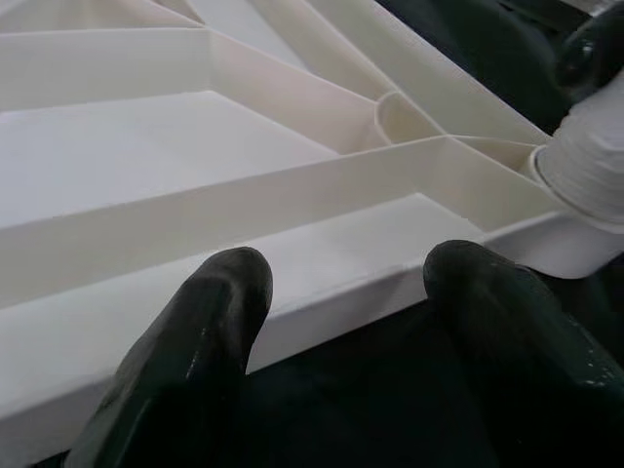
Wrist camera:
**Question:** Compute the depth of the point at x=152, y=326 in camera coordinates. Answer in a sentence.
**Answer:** Looking through the camera, the point at x=152, y=326 is about 6.7 centimetres away.

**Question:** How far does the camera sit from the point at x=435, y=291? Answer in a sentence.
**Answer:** The camera sees the point at x=435, y=291 at a depth of 9.8 centimetres.

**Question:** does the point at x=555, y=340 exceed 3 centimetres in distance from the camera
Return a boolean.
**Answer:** true

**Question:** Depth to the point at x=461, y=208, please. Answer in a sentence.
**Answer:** Along the camera's viewing axis, the point at x=461, y=208 is 22.0 centimetres out.

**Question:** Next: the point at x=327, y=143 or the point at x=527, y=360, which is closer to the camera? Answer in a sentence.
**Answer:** Looking at the point at x=327, y=143 and the point at x=527, y=360, the camera sits closer to the point at x=527, y=360.

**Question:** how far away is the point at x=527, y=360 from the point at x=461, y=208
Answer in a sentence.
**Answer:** The estimated distance from the point at x=527, y=360 to the point at x=461, y=208 is 16.8 centimetres.

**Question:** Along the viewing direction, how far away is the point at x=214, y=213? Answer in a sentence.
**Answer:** Seen from the camera, the point at x=214, y=213 lies at a depth of 15.5 centimetres.

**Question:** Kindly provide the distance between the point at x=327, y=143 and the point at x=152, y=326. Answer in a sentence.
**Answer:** Going straight from the point at x=327, y=143 to the point at x=152, y=326 covers 18.5 centimetres.

